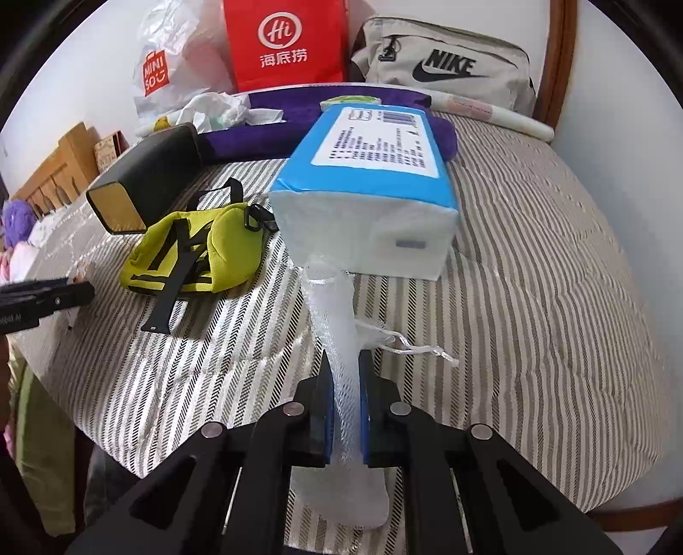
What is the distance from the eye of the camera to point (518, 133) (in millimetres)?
346

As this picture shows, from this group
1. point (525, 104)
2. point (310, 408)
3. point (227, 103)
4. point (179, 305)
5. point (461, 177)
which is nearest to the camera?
point (310, 408)

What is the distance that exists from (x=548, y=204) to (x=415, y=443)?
284 millimetres

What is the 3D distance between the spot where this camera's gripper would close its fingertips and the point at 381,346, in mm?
18

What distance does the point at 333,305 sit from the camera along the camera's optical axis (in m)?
0.117

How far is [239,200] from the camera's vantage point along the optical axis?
183 mm

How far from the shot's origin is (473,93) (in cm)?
32.8

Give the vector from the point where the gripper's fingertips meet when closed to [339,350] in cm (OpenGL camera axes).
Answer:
(-0.4, 1.1, 2.0)

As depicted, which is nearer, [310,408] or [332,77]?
[310,408]

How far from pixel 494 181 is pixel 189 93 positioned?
0.575m

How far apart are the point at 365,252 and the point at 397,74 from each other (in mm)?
421

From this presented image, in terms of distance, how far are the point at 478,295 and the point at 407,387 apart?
0.073 m

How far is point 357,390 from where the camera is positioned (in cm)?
10.2

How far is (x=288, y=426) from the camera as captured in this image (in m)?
0.070

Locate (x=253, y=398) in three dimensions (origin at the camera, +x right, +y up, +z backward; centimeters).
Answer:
(-4.6, -5.4, -11.7)

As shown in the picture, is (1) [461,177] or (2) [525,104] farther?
(2) [525,104]

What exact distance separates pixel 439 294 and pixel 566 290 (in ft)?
0.373

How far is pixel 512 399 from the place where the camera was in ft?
0.367

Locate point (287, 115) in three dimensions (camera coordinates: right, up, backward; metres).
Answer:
(-0.088, 0.257, -0.319)

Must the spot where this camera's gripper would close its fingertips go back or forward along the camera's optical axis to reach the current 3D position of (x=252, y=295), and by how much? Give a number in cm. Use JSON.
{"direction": "forward", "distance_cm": 2.1}

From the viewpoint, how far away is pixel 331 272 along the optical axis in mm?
125

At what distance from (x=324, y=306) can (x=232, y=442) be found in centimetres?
6.9

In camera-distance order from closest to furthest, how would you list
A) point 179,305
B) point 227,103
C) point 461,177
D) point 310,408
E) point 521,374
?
point 310,408 → point 521,374 → point 179,305 → point 461,177 → point 227,103

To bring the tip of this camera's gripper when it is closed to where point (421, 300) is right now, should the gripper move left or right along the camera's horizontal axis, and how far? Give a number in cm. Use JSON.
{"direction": "right", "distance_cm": 4.1}

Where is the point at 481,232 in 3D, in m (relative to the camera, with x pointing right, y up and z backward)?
(0.104, 0.045, -0.181)

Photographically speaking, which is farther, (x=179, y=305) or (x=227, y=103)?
(x=227, y=103)

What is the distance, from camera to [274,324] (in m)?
0.139
